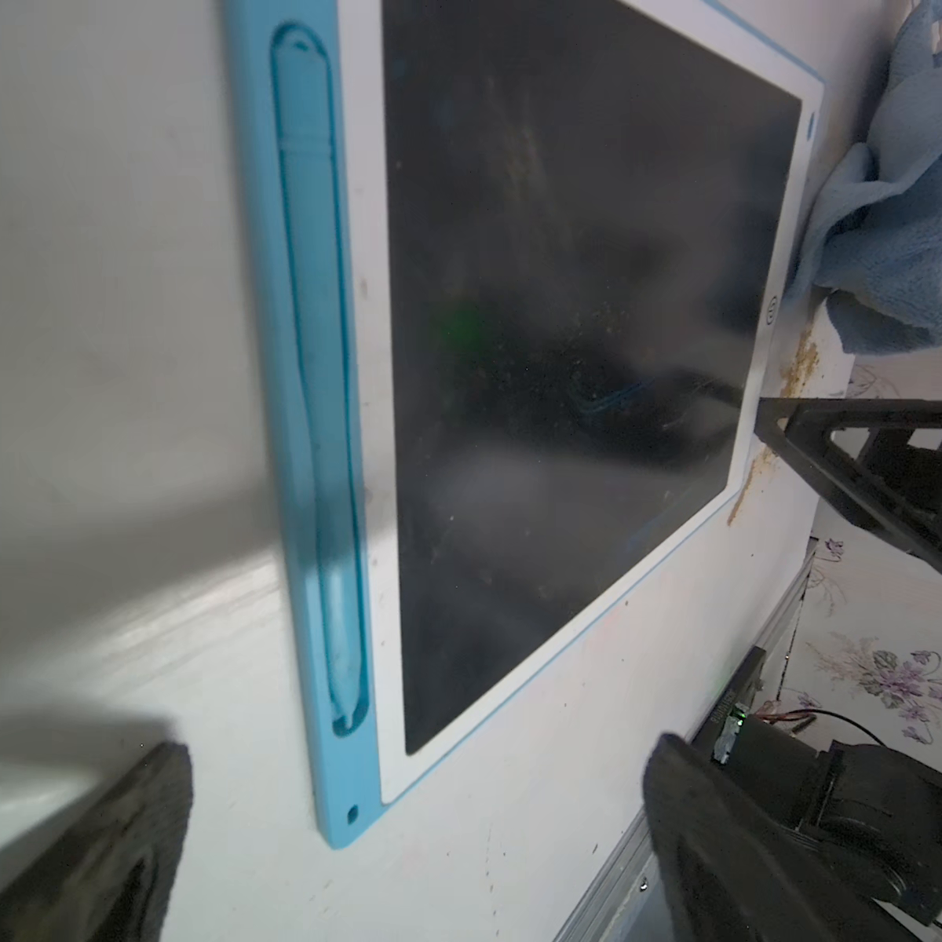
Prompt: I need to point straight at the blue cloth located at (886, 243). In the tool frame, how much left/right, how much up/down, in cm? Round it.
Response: You'd move 25cm right and 6cm up.

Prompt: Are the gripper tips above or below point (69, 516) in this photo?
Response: The gripper tips appear below point (69, 516) in the photo.

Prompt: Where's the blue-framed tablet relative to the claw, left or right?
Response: It's right for the blue-framed tablet.

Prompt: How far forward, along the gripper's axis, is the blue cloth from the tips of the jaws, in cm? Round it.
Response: About 23cm.

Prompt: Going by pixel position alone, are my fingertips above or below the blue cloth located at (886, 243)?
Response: The fingertips appear below the blue cloth located at (886, 243) in the photo.

